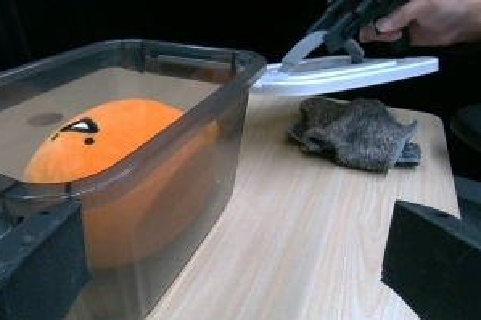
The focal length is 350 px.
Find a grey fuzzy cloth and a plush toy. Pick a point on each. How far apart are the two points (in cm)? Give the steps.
Grey fuzzy cloth: pixel (353, 132), depth ≈ 39.7 cm
Plush toy: pixel (132, 225), depth ≈ 17.7 cm
Gap across the image ≈ 22.3 cm
Depth gap = 39.7 - 17.7 = 22.0 cm
Distance = √(gap across the image² + depth gap²) = √(22.3² + 22.0²) = 31.3 cm
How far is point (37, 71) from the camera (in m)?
0.28
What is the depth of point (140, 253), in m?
0.19
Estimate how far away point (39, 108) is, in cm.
28.4
